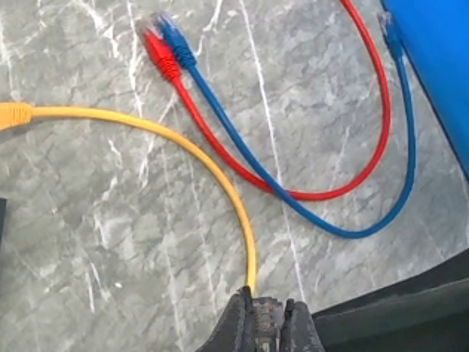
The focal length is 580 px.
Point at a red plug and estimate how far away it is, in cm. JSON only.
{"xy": [158, 49], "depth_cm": 39.6}
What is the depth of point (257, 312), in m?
0.13
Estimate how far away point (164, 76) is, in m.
0.40
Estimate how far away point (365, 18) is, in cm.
54.2
